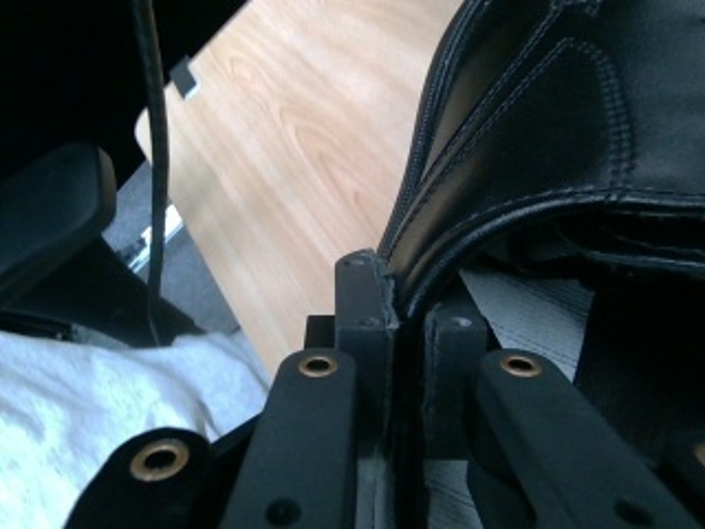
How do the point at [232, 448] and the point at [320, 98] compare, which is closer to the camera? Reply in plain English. I'd say the point at [232, 448].
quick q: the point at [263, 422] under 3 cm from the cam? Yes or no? No.
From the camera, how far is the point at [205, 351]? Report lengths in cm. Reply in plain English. Approximately 37.3 cm.
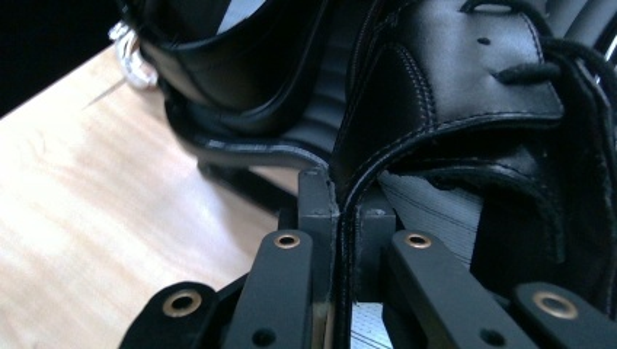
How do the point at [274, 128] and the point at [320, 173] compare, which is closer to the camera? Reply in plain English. I'd say the point at [320, 173].
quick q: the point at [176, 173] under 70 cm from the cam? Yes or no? Yes.
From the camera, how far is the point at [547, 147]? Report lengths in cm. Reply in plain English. Approximately 9.1 cm.
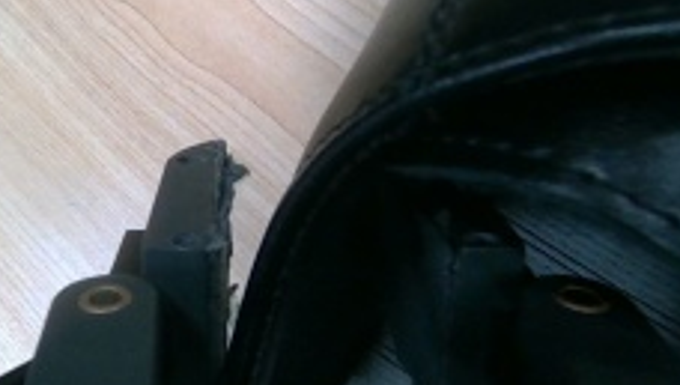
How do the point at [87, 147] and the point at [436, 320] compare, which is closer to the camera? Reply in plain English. I'd say the point at [436, 320].
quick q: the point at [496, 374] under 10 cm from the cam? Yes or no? Yes.
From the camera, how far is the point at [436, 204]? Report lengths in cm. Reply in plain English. Approximately 8.6 cm.
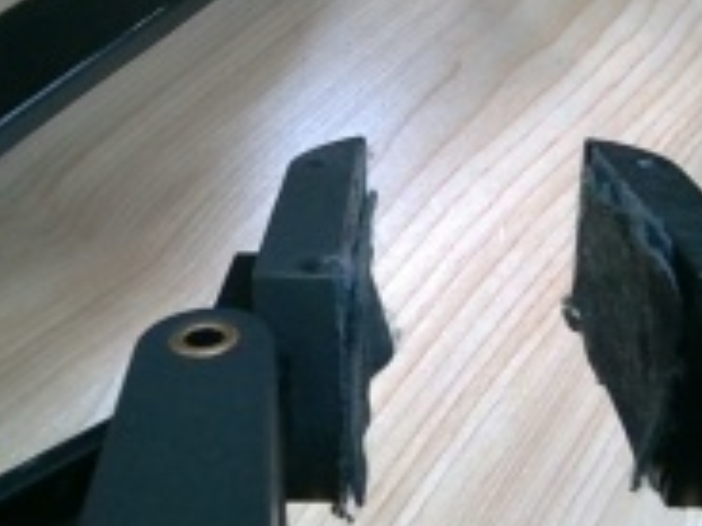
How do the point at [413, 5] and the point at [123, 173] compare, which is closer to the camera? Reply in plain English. I'd say the point at [123, 173].
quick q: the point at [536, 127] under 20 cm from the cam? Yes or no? No.
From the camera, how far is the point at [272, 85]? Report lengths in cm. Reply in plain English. Approximately 25.7 cm.
